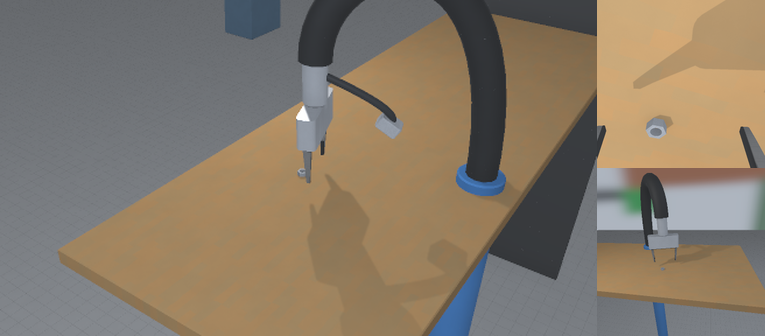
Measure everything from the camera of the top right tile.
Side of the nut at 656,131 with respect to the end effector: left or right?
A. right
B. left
B
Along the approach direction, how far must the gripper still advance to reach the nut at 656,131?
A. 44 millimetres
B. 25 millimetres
B
